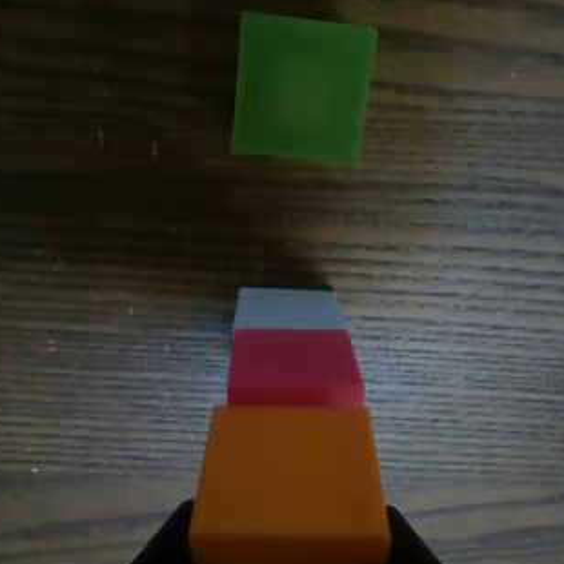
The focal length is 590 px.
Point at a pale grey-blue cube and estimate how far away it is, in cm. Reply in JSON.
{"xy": [290, 310], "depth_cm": 14.2}
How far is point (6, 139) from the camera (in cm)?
14.0
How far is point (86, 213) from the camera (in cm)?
14.7
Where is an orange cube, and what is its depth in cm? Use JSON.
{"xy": [290, 513], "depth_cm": 7.9}
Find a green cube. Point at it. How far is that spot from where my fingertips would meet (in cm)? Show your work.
Where the fingertips would meet: at (281, 541), depth ≈ 9.6 cm
Green cube: at (302, 86), depth ≈ 11.3 cm
Ahead = object depth - fingertip depth = 11.3 - 9.6 = 1.7 cm
Right of the fingertips ≈ 0.4 cm
Down from the fingertips ≈ -8.1 cm
Distance = √(ahead² + right² + down²) = √(1.7² + 0.4² + (-8.1)²) = 8.3 cm
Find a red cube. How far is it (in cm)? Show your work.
Pixel: (293, 370)
Edge pixels: (230, 368), (359, 368)
Span in pixels = 359 - 230 = 129 px
True span ≈ 2.5 cm
Depth = focal length × true span / span in pixels = 590 × 2.5 / 129 = 11.4 cm
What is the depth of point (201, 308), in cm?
15.7
